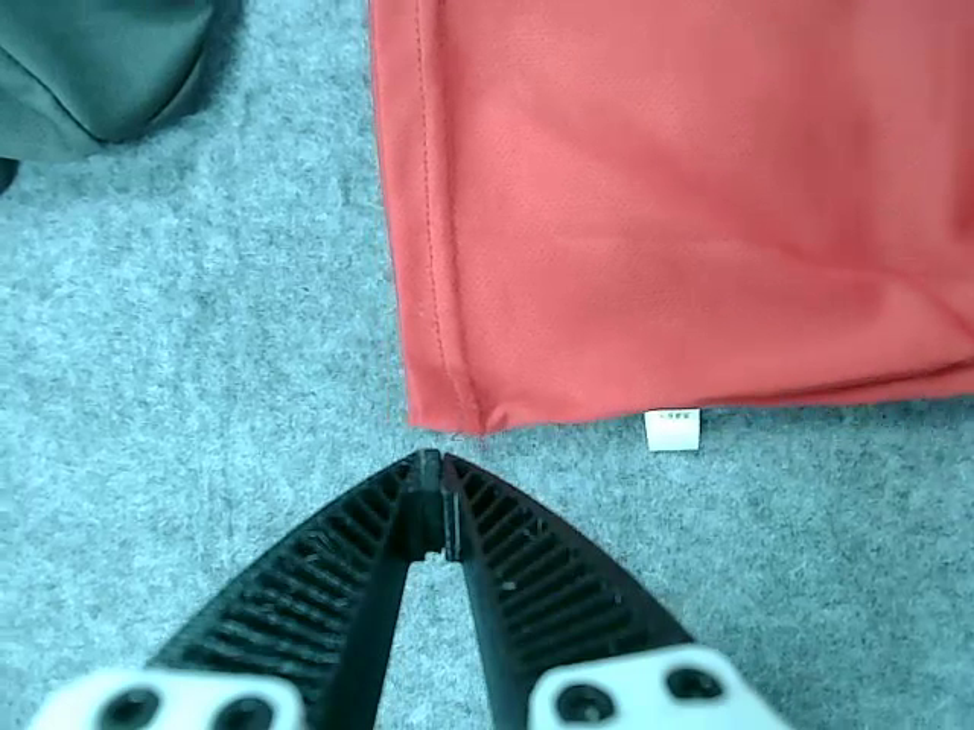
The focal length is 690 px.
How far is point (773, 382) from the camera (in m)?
0.190
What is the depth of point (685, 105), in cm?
19.3
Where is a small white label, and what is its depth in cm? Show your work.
Location: (671, 431)
Opposite edges: (646, 431), (701, 429)
Apparent span = sqrt((701 - 646)^2 + (431 - 429)^2) = 55 px
Actual span: about 1.6 cm
Depth = focal length * actual span / apparent span = 690 * 1.6 / 55 = 20.1 cm
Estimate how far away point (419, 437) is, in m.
0.207
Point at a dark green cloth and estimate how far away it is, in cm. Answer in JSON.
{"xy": [105, 63], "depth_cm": 17.7}
